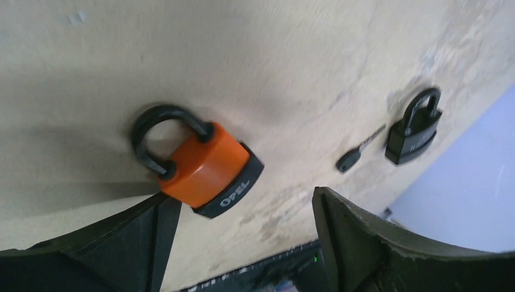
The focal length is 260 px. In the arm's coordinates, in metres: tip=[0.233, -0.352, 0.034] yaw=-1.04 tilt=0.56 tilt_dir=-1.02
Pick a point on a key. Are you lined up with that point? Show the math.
Key: pixel (351, 156)
Where the gripper would land: (246, 191)
Offset right in the picture ~ 0.124 m
Offset up in the picture ~ -0.062 m, after correcting for the viewing angle (in raw pixels, the point is above the landing spot)
Picture right, in the arm's axes = (cos(yaw), sin(yaw)) = (cos(-1.04), sin(-1.04)) = (0.506, -0.862)
Picture up, in the arm's axes = (-sin(yaw), cos(yaw)) = (0.862, 0.506)
Move = offset right * picture right + offset up * picture up = 0.124 * (0.506, -0.862) + (-0.062) * (0.862, 0.506) = (0.009, -0.138) m
Target = tip + move = (0.233, -0.352) + (0.009, -0.138) = (0.242, -0.490) m
Length of the move = sqrt(0.009**2 + (-0.138)**2) = 0.138 m
Lined up (within 0.02 m)? 0.138 >= 0.02, so no
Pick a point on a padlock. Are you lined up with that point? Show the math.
Padlock: pixel (208, 174)
Where the gripper would land: (246, 191)
Offset right in the picture ~ -0.019 m
Offset up in the picture ~ 0.023 m
Picture right, in the arm's axes = (cos(yaw), sin(yaw)) = (cos(-1.04), sin(-1.04)) = (0.506, -0.862)
Picture up, in the arm's axes = (-sin(yaw), cos(yaw)) = (0.862, 0.506)
Move = offset right * picture right + offset up * picture up = -0.019 * (0.506, -0.862) + 0.023 * (0.862, 0.506) = (0.010, 0.028) m
Target = tip + move = (0.233, -0.352) + (0.010, 0.028) = (0.243, -0.324) m
Length of the move = sqrt(0.010**2 + 0.028**2) = 0.030 m
Lined up (within 0.02 m)? 0.030 >= 0.02, so no
